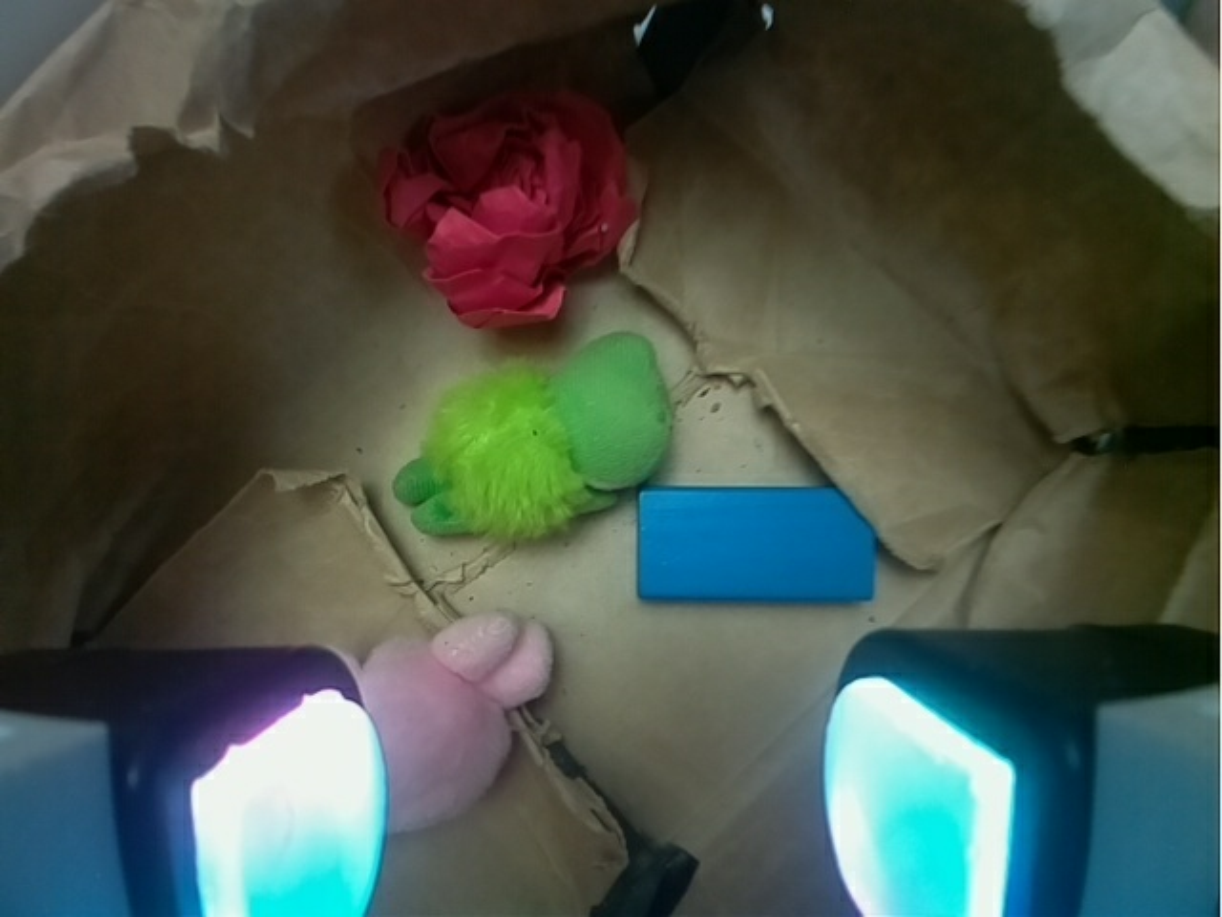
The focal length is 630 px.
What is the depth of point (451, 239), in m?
0.129
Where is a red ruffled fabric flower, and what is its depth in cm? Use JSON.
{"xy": [508, 207], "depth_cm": 12.8}
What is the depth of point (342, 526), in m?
0.163
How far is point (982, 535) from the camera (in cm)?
15.1
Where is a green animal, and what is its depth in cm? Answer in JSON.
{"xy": [543, 444], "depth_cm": 13.8}
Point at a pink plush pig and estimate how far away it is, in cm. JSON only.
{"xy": [449, 717], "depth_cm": 13.0}
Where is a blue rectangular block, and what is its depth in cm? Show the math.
Location: (753, 543)
Edges: (638, 545), (877, 545)
Span in pixels = 877 - 638 = 239 px
True span ≈ 5.7 cm
Distance = focal length · true span / span in pixels = 630 · 5.7 / 239 = 15.0 cm
